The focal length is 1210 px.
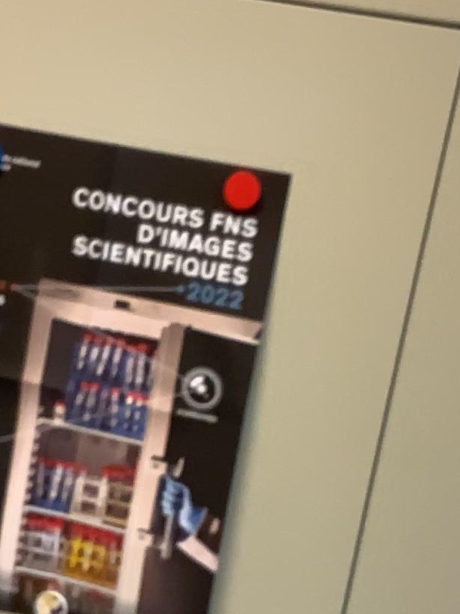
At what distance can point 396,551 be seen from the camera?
0.98m

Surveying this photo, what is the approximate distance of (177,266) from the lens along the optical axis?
3.31ft

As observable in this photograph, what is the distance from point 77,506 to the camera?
3.40ft

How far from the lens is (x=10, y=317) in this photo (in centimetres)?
104

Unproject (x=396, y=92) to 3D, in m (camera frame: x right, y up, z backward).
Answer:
(0.13, 0.17, -0.97)

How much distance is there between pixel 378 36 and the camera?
97 centimetres

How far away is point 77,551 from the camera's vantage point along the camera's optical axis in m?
1.04

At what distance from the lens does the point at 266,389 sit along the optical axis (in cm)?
100

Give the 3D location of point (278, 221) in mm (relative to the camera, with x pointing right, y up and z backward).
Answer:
(39, 69, -993)

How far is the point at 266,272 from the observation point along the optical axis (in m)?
1.00

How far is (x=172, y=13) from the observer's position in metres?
1.01

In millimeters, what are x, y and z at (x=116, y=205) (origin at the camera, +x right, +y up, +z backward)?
(-95, 85, -1022)
